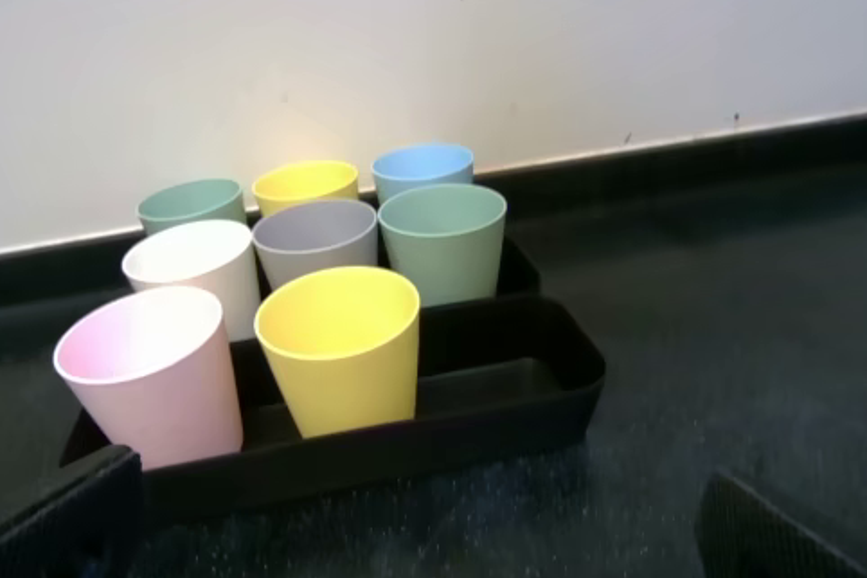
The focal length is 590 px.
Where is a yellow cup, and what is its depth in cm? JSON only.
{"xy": [337, 319], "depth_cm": 32.1}
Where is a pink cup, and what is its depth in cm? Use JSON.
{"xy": [180, 418], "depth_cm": 26.7}
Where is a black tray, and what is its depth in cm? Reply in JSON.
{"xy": [513, 366], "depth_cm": 36.2}
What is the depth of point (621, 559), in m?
0.246
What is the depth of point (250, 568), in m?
0.262
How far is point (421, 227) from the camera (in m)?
0.411
